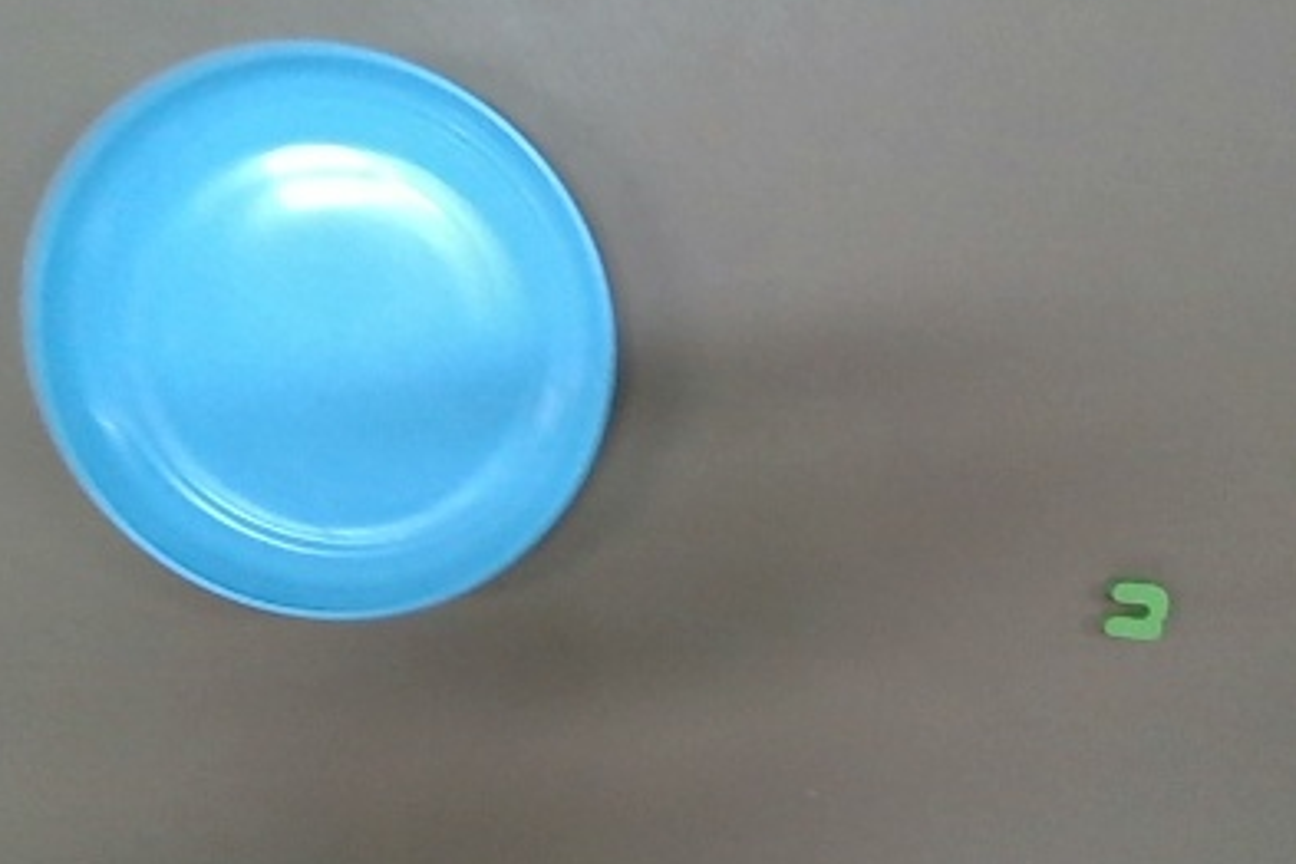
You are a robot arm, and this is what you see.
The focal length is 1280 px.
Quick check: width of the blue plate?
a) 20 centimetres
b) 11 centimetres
a

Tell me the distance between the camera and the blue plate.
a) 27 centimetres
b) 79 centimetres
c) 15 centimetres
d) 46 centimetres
d

